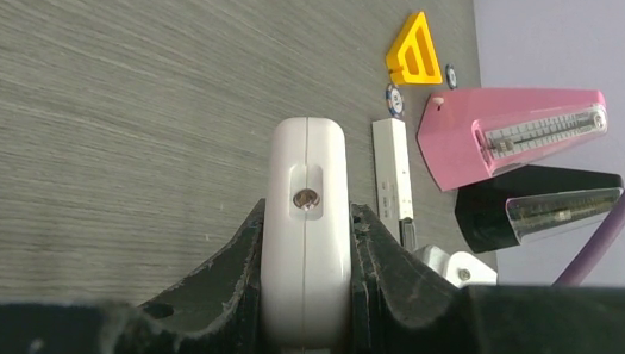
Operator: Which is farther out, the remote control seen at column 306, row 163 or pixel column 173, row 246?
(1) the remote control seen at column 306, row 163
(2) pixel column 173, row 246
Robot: (2) pixel column 173, row 246
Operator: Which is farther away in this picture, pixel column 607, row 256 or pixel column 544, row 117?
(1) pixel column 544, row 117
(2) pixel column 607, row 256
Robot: (2) pixel column 607, row 256
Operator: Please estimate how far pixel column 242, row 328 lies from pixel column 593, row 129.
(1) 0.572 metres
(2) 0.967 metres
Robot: (1) 0.572 metres
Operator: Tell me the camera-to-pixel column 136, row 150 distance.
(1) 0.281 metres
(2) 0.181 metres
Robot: (1) 0.281 metres
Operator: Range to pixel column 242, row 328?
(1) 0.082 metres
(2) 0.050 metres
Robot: (1) 0.082 metres
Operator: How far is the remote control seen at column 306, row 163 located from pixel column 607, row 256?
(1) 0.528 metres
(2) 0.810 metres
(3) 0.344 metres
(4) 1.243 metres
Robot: (2) 0.810 metres
